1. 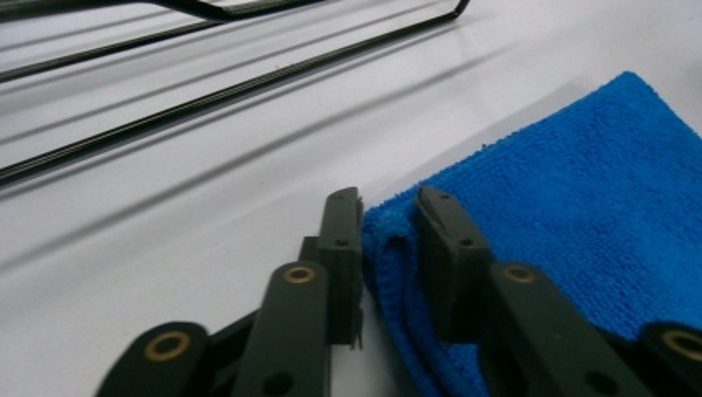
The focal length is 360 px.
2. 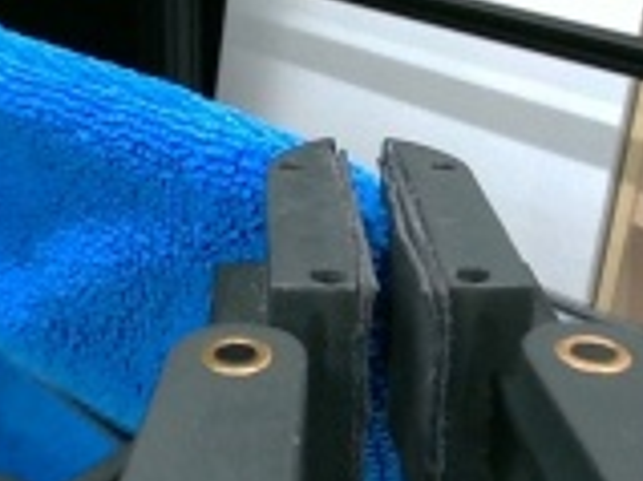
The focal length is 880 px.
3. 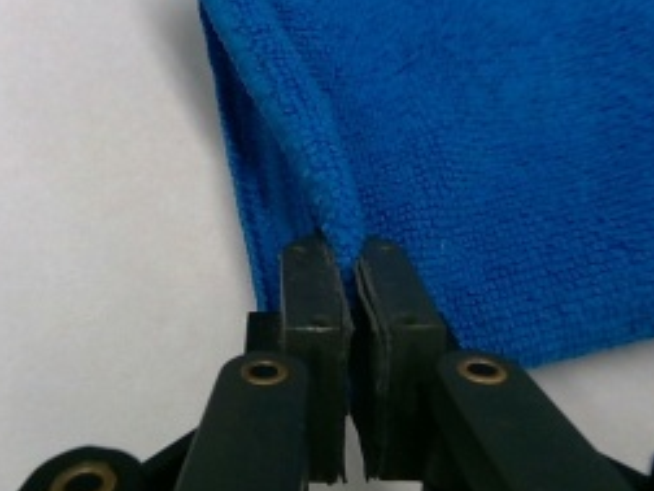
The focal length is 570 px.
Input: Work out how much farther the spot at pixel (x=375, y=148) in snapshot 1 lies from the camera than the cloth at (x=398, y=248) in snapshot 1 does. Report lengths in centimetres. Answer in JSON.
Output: {"value_cm": 4.3}
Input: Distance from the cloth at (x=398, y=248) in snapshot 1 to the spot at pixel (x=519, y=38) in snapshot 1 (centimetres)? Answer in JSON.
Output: {"value_cm": 14.6}
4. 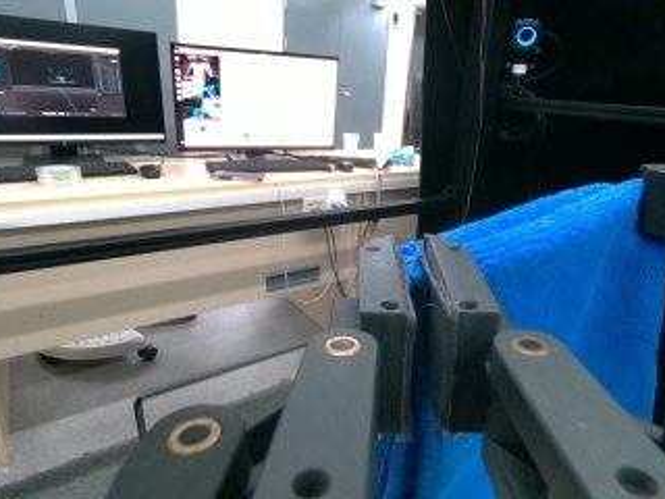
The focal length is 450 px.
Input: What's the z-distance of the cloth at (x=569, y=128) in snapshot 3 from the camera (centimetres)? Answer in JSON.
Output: {"value_cm": 12.5}
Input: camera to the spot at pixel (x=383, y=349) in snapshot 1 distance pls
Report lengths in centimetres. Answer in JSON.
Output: {"value_cm": 9.9}
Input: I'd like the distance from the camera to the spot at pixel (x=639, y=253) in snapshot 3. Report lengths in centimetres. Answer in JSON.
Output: {"value_cm": 10.5}
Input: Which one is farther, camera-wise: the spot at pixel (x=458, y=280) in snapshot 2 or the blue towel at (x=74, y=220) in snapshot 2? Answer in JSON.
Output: {"value": "blue towel at (x=74, y=220) in snapshot 2"}
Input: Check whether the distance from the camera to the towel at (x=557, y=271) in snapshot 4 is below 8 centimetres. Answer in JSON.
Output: {"value": false}
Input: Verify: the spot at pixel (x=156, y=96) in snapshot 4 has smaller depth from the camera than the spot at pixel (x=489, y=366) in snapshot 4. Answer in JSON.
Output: {"value": false}
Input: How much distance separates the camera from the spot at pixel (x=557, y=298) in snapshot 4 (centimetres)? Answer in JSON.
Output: {"value_cm": 13.0}
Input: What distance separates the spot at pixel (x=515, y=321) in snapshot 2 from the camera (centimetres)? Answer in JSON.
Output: {"value_cm": 8.0}
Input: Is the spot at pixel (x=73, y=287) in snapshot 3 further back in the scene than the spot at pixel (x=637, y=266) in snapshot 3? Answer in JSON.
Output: {"value": true}
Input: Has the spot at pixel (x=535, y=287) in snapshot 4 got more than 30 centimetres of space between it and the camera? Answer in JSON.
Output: {"value": false}
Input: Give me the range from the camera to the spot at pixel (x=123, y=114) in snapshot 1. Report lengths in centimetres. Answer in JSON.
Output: {"value_cm": 11.5}
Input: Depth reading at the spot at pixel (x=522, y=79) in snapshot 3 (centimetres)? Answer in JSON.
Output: {"value_cm": 13.5}
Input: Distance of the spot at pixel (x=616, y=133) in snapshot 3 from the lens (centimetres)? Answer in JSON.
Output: {"value_cm": 12.2}
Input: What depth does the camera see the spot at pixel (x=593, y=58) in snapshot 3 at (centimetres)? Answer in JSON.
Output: {"value_cm": 13.7}
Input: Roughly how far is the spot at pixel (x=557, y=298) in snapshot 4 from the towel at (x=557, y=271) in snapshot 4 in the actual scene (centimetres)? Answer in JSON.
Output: {"value_cm": 1.0}
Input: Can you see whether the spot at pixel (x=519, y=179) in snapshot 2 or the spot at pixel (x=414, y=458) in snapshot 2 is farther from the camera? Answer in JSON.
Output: {"value": "spot at pixel (x=519, y=179) in snapshot 2"}
